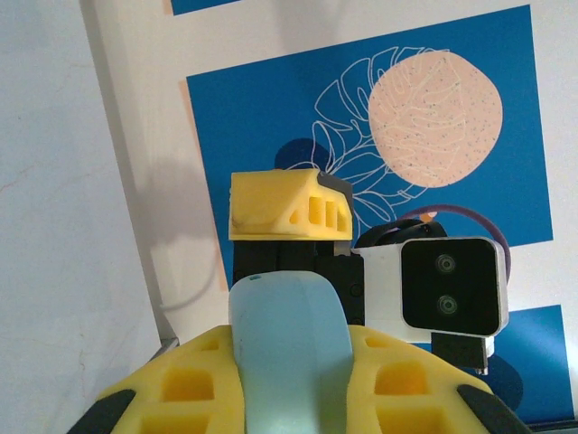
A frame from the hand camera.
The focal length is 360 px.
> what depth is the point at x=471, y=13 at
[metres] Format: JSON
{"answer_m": 0.61}
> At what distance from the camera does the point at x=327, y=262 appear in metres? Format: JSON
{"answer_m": 0.18}
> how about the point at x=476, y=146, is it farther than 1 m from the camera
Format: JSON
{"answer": false}
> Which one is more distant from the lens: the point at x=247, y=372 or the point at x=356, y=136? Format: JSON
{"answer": "point at x=356, y=136"}
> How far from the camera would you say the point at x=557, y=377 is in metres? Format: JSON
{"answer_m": 0.71}
